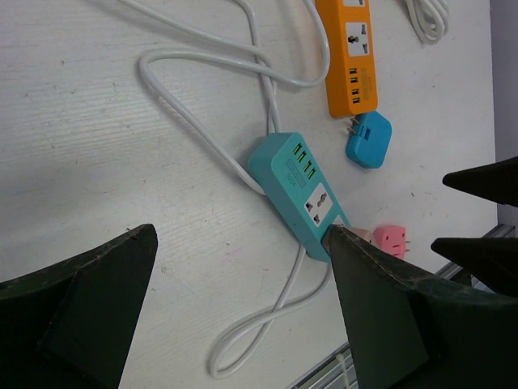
Q1. Hauling the pink plug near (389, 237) over to the teal power strip, which side of the pink plug is the leading side, right or left?
1) left 2) right
A1. 1) left

Q2. Does nudging the teal power strip on its left side, as the camera sees it, move it closer or farther, relative to the pink plug?
1) farther 2) closer
A2. 2) closer

Q3. With y growing downward, would a filter keeping objects whose y is greater than the y of the pink plug keep the teal power strip?
1) yes 2) no
A3. 2) no

Q4. Would an on-camera flash light the pink plug less strongly than the teal power strip?
1) yes 2) no
A4. 1) yes

Q5. Would an on-camera flash light the teal power strip less strongly than the pink plug?
1) no 2) yes
A5. 1) no

